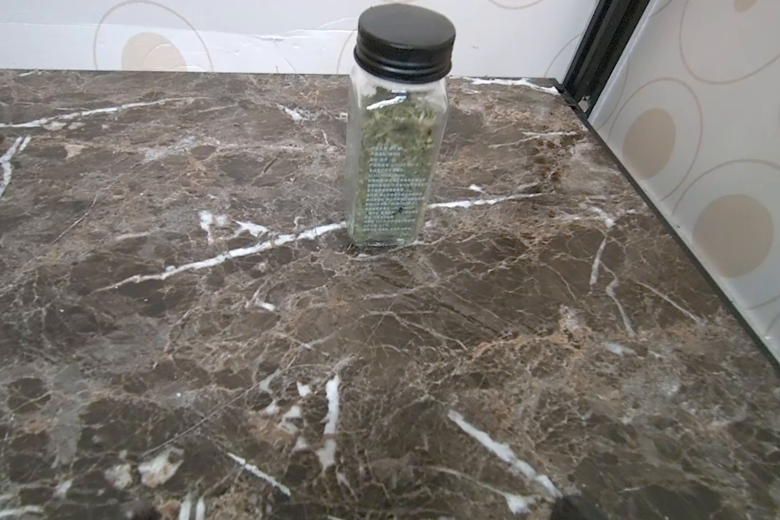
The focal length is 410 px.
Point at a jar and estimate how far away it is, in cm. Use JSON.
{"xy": [399, 105], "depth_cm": 17.7}
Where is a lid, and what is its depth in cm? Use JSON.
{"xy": [403, 49], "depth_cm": 16.4}
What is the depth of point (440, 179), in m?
0.285
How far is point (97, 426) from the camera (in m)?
0.170
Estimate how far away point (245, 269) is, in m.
0.225
